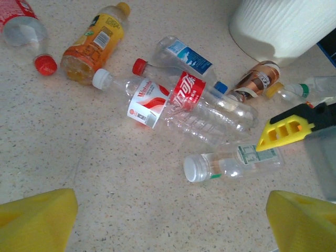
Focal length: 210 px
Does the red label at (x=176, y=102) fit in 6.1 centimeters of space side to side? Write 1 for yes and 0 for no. 1
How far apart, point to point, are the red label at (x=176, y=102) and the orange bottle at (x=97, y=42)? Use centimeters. Approx. 16.3 centimeters
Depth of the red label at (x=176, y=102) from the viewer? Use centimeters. Approx. 35.3 centimeters
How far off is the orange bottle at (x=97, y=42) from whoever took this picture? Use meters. Approx. 0.333 meters
